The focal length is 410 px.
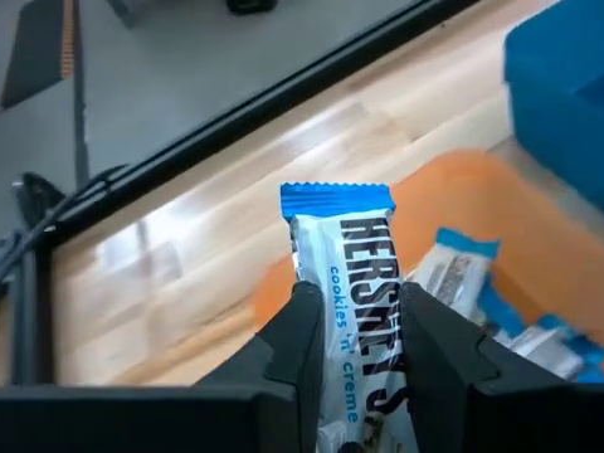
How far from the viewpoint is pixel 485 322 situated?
198mm

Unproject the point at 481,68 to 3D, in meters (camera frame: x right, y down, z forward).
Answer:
(0.133, -0.117, 0.295)

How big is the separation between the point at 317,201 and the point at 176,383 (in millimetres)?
186

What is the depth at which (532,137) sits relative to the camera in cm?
23.2

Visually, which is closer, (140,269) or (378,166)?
(378,166)

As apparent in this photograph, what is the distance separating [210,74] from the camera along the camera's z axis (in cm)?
197.7

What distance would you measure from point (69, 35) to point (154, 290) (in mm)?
3170

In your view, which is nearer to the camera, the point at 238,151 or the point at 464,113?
the point at 464,113

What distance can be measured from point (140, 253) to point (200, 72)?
1910 mm

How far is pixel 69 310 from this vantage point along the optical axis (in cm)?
30.8

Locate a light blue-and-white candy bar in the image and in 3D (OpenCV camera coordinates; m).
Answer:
(347, 253), at (0.012, 0.007, 0.103)

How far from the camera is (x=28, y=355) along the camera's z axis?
279 millimetres

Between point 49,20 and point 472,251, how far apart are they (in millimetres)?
3721

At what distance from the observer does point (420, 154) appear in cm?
27.4

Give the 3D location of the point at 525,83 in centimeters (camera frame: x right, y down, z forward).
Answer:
(11.6, -7.4, 20.7)

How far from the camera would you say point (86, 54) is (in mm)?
2549

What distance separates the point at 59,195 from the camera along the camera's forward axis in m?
0.368

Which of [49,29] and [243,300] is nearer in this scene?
[243,300]
